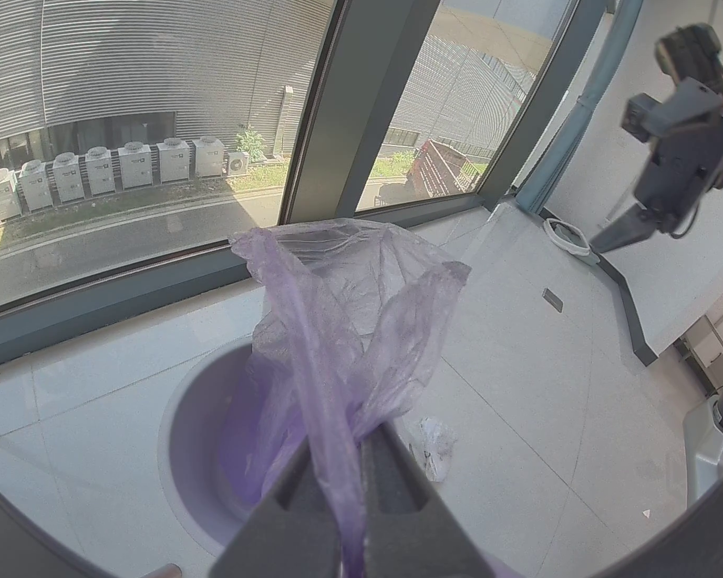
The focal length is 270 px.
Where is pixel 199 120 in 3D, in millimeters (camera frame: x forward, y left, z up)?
(379, 283, 294)

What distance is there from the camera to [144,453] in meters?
0.296

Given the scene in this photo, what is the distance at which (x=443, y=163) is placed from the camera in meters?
1.080

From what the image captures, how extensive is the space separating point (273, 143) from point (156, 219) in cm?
29.3

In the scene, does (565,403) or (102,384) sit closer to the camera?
(102,384)

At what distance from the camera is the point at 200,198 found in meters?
0.492

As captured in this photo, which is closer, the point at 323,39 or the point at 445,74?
the point at 323,39

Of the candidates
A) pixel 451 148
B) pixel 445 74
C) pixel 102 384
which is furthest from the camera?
pixel 451 148

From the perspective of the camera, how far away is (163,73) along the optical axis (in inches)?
10.96

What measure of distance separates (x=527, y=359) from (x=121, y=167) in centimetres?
110.6

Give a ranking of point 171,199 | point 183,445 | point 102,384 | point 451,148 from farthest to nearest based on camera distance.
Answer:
1. point 451,148
2. point 171,199
3. point 102,384
4. point 183,445

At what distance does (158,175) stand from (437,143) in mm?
931

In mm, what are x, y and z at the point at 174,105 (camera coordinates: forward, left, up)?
(329, 305, 298)

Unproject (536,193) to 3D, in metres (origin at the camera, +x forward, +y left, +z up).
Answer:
(1.841, -1.359, 0.715)

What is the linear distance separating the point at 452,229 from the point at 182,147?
1.094 meters

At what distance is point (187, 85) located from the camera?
1.051ft

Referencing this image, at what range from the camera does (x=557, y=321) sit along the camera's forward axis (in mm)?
1007

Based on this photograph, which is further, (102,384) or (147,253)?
(147,253)

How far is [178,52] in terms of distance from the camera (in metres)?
0.270

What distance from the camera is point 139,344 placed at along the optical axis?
0.408 meters

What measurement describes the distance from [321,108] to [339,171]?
0.434 feet

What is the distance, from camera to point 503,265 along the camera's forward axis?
3.775 feet

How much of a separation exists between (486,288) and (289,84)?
0.885m
